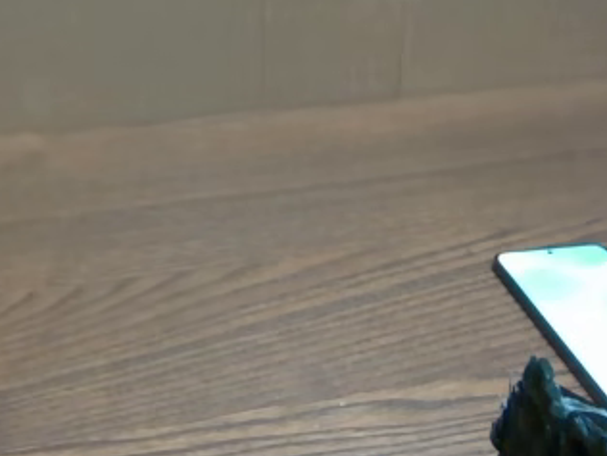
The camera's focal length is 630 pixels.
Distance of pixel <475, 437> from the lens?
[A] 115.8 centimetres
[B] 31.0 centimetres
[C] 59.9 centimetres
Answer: [B] 31.0 centimetres
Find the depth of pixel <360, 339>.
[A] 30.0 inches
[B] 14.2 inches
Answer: [B] 14.2 inches
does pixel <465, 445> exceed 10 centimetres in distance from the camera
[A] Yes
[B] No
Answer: [A] Yes
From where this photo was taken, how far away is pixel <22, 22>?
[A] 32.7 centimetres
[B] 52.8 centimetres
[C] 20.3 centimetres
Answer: [B] 52.8 centimetres
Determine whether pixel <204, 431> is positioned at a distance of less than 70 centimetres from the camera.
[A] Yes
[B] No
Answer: [A] Yes
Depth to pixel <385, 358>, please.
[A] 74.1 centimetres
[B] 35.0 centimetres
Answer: [B] 35.0 centimetres
